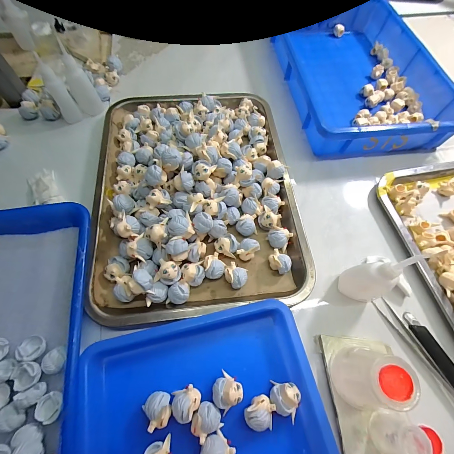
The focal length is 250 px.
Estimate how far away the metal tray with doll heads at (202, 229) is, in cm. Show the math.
Edge pixels: (201, 94), (199, 315)
Actual size ~ 29.9 cm
Size in the image = sqrt((201 - 199)**2 + (315 - 94)**2) = 221 px
Depth = focal length * actual size / size in the image = 250 * 29.9 / 221 = 33.8 cm
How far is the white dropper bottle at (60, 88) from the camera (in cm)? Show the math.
Edge pixels: (33, 51), (77, 122)
Actual size ~ 12.4 cm
Size in the image = sqrt((77 - 33)**2 + (122 - 51)**2) = 84 px
Depth = focal length * actual size / size in the image = 250 * 12.4 / 84 = 36.9 cm
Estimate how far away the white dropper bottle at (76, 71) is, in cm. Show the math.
Edge pixels: (55, 32), (103, 111)
Actual size ~ 14.1 cm
Size in the image = sqrt((103 - 55)**2 + (111 - 32)**2) = 92 px
Depth = focal length * actual size / size in the image = 250 * 14.1 / 92 = 38.3 cm
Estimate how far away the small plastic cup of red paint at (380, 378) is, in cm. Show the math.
Edge pixels: (330, 378), (418, 378)
Actual size ~ 8.3 cm
Size in the image = 418 - 330 = 88 px
Depth = focal length * actual size / size in the image = 250 * 8.3 / 88 = 23.6 cm
